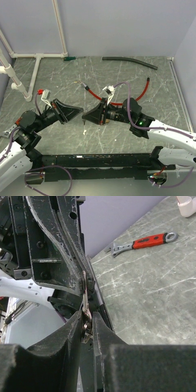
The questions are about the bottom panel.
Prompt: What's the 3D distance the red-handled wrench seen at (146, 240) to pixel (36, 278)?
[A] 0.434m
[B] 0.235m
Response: A

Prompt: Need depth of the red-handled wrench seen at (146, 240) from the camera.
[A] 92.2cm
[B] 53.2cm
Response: B

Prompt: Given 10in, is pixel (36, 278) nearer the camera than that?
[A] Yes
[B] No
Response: A

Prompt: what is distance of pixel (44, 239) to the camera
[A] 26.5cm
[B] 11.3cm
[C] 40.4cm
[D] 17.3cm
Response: D

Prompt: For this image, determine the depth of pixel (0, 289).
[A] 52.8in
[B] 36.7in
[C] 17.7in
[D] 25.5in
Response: C

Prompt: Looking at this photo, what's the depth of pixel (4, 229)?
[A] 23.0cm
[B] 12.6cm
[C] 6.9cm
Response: A

